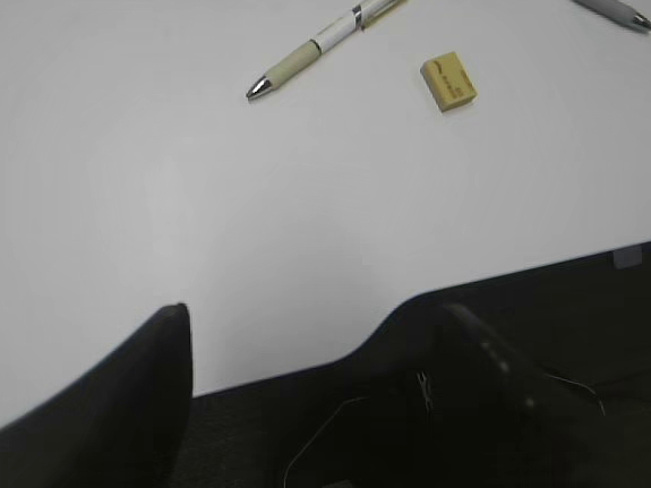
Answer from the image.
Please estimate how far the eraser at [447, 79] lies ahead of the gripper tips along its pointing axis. 24.6 cm
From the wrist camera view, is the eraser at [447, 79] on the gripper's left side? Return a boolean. False
